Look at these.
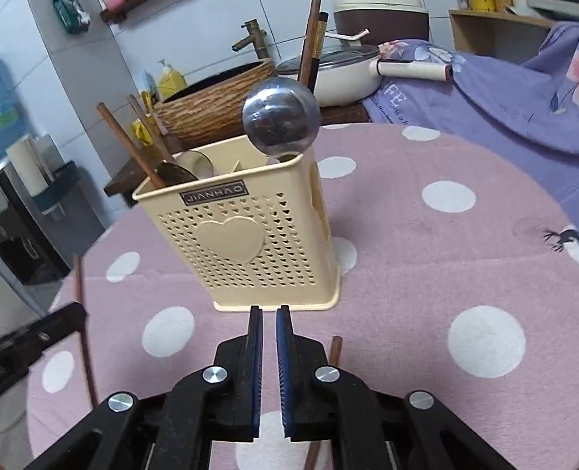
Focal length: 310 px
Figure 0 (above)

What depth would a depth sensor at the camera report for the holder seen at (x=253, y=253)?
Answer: 0.24 m
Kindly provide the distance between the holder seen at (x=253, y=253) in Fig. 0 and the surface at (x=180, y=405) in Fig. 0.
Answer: 0.18 m
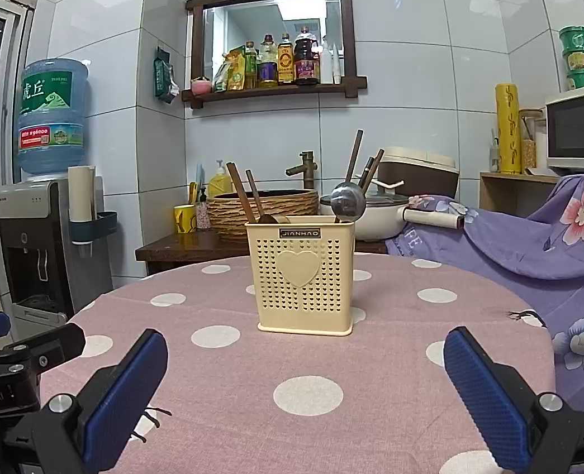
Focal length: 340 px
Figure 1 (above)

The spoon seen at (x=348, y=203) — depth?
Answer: 0.42 m
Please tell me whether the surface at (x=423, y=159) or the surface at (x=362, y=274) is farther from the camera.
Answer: the surface at (x=423, y=159)
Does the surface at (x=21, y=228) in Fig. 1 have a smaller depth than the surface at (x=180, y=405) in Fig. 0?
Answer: no
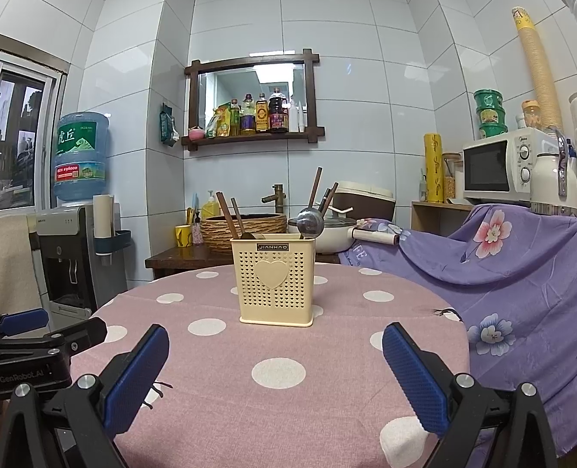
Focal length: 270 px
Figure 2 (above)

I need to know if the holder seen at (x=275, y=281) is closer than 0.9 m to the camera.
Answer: yes
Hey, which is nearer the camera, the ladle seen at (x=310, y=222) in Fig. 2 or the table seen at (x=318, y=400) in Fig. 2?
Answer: the table
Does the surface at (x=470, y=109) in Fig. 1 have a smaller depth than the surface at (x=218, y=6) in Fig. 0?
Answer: no
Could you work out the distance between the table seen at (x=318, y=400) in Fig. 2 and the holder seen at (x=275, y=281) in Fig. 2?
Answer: 0.22 m
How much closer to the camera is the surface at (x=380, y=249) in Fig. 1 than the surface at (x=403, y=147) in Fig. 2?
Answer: 0.39 m
